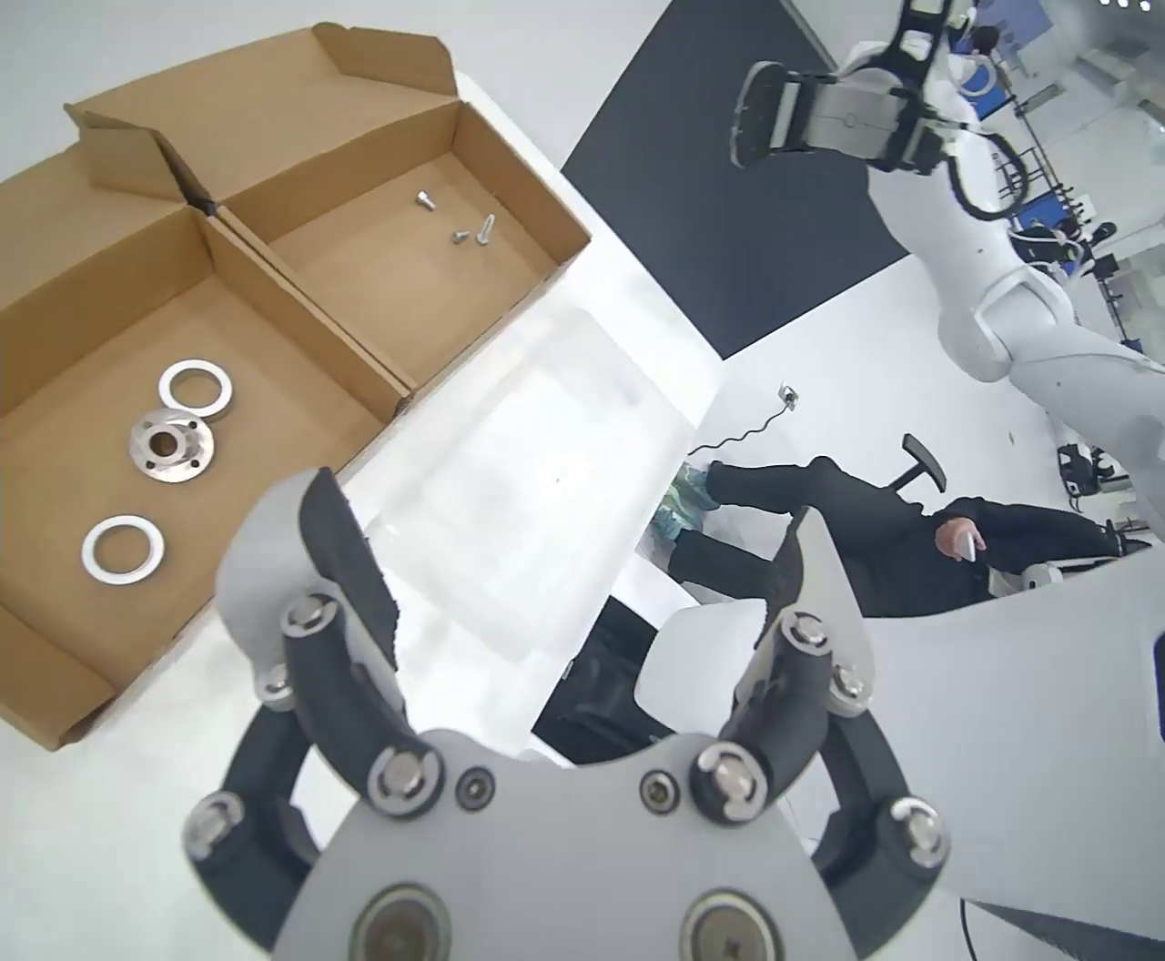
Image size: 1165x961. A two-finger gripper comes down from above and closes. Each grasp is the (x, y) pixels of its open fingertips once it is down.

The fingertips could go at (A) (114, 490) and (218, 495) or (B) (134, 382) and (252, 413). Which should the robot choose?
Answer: B

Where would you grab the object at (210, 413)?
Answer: [[130, 407], [237, 437]]

